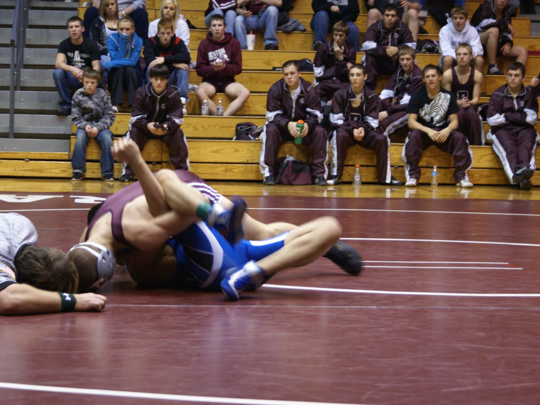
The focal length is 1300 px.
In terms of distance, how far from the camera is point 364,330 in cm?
444

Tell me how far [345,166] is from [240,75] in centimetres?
283

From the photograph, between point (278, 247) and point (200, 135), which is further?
point (200, 135)

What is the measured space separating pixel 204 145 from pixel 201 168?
0.90 feet

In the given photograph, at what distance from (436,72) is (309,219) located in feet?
21.6

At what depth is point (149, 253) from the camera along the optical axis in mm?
5498

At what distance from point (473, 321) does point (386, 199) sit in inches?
302

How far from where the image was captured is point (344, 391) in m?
3.37

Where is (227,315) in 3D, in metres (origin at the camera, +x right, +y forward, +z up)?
(-0.16, 4.84, -0.42)

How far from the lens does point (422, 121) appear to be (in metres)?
15.7

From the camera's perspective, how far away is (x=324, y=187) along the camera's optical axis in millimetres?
14620

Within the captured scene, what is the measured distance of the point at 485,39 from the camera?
59.9ft

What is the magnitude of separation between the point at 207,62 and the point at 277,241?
11.2 m

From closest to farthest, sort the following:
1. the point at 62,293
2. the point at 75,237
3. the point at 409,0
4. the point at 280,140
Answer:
the point at 62,293 < the point at 75,237 < the point at 280,140 < the point at 409,0

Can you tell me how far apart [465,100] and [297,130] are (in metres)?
2.33

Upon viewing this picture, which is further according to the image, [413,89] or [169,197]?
[413,89]

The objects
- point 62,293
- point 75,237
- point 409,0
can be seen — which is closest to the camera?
point 62,293

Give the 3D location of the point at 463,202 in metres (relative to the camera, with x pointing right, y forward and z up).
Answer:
(1.78, 11.98, 0.00)

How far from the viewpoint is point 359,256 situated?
627 cm

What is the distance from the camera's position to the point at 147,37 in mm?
17868

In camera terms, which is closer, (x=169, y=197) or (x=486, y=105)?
(x=169, y=197)

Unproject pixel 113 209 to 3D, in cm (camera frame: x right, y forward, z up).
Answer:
(-65, 542, -3)

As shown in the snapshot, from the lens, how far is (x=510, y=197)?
43.1 ft
